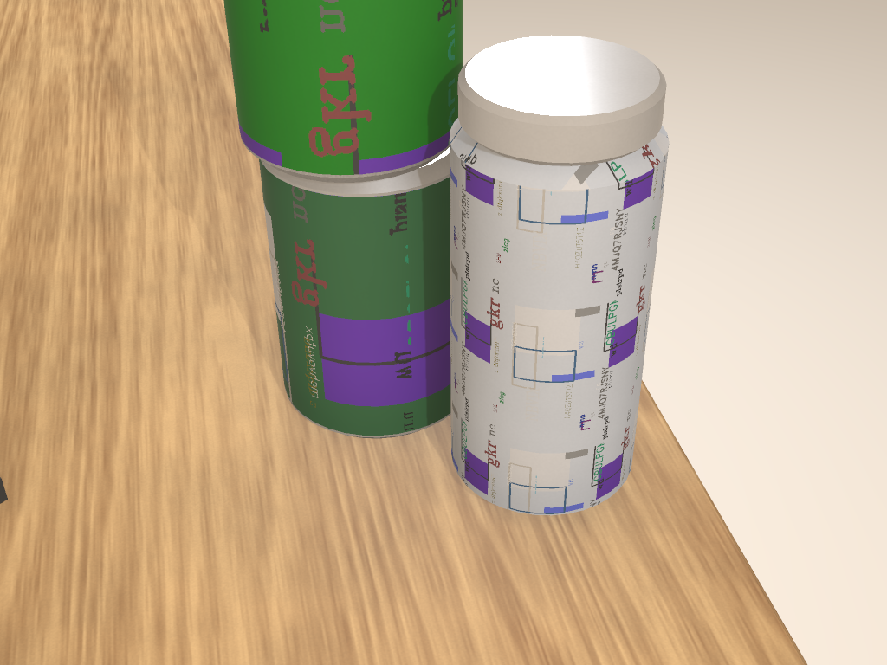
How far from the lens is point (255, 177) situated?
60.2 centimetres

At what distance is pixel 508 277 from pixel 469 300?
0.021m

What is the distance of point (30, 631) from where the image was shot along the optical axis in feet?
1.212

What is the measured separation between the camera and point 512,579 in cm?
38.5

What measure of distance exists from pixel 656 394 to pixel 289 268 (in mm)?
1322

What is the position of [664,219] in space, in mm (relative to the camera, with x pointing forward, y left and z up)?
(2060, -384, 196)

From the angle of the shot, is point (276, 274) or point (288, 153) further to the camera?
point (276, 274)

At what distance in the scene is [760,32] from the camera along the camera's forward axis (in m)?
2.726

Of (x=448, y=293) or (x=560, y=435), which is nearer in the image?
(x=560, y=435)

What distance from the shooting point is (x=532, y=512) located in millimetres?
400

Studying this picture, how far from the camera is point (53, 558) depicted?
0.394 metres

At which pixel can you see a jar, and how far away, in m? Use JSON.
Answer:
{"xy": [552, 267], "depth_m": 0.341}

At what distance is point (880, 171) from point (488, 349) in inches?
79.13

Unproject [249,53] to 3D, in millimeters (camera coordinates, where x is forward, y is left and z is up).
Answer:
(356, 58, 84)

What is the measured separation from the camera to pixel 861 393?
5.489 feet

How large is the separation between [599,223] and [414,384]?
11.6 cm

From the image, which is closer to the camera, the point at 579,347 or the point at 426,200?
the point at 579,347

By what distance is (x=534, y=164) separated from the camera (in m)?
0.328
